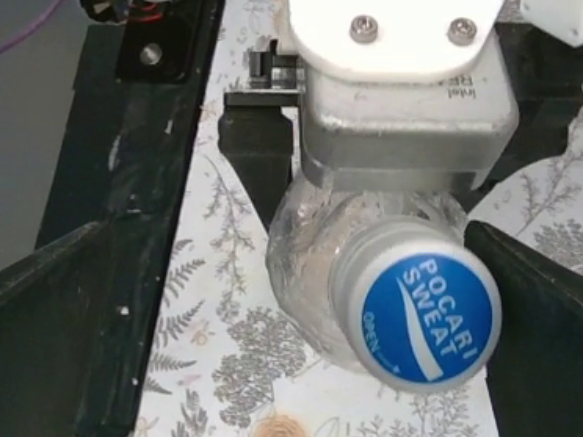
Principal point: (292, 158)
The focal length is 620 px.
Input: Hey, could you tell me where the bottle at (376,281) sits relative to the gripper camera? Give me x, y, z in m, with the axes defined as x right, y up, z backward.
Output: (0.015, -0.022, -0.112)
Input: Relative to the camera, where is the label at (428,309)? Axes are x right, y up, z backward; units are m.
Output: (0.025, -0.027, -0.111)
